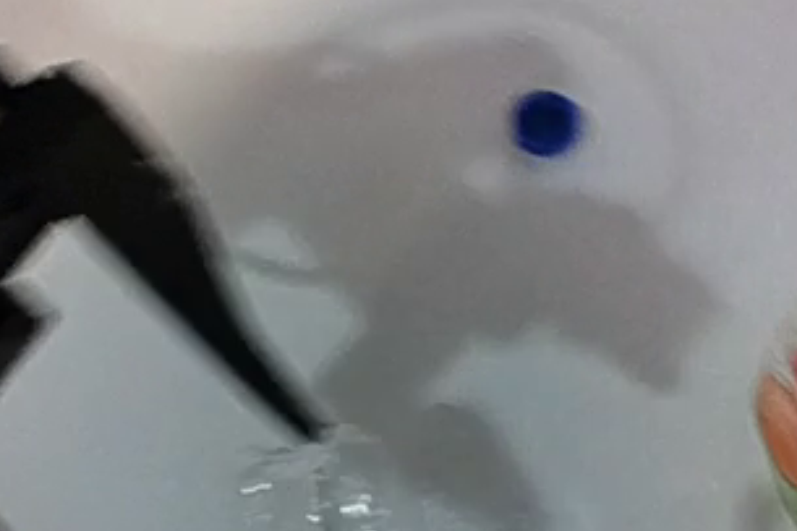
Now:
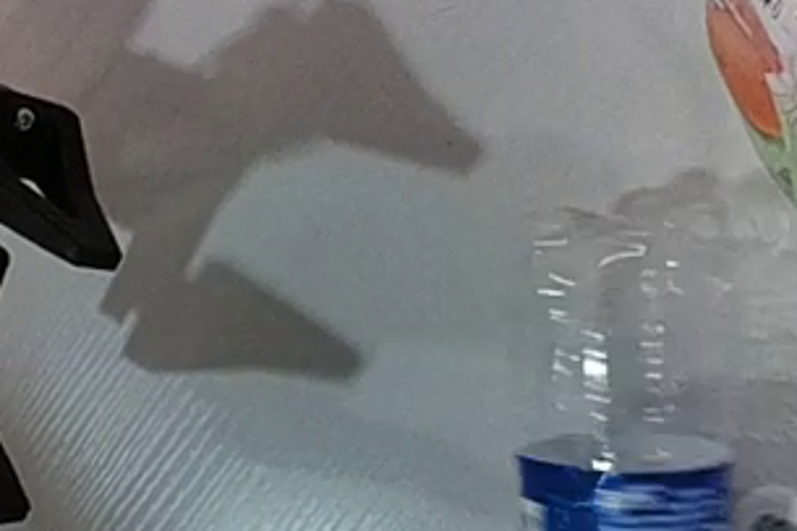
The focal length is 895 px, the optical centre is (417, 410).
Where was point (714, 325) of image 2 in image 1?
out of view
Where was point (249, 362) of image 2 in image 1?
out of view
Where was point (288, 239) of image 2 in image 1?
out of view
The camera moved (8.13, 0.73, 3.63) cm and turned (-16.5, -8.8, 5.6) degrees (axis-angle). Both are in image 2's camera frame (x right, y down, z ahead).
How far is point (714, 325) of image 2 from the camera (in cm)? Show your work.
Same point in image 1: out of view, so can't triangulate
Estimated depth ≈ 27.3 cm
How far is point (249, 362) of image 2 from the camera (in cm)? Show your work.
Same point in image 1: out of view, so can't triangulate
Estimated depth ≈ 32.2 cm
